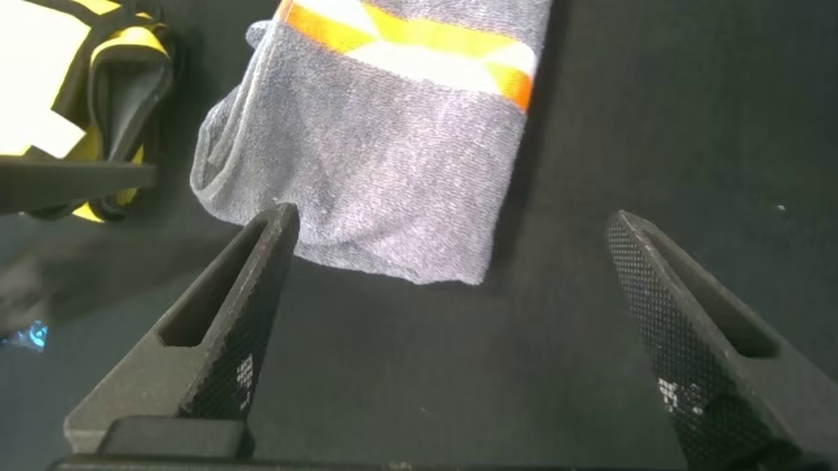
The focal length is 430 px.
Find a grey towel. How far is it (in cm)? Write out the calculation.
Pixel: (392, 156)
Edge pixels: (235, 89), (518, 150)
Apparent span = √((518 - 235)² + (150 - 89)²) = 289 px
Actual span ≈ 16.0 cm
Distance from the camera = focal length · actual span / apparent span = 430 · 16.0 / 289 = 23.8 cm
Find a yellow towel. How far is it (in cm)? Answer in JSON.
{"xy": [54, 79], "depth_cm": 27.9}
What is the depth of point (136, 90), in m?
0.285
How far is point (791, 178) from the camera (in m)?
0.233
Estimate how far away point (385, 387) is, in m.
0.278
